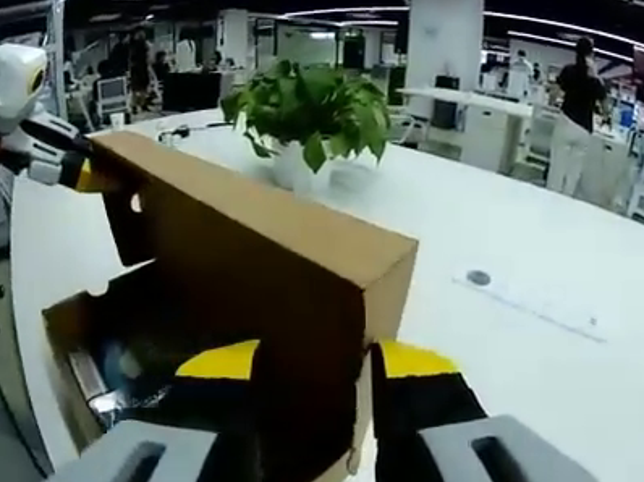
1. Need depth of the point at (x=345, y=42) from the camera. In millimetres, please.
5155 millimetres or so.
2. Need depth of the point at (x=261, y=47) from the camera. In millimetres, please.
5294 millimetres or so.
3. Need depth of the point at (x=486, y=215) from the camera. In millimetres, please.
699 millimetres or so.
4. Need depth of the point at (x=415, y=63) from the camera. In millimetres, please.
5016 millimetres or so.
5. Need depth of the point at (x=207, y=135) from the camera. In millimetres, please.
1221 millimetres or so.
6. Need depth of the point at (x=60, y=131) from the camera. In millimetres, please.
250 millimetres or so.
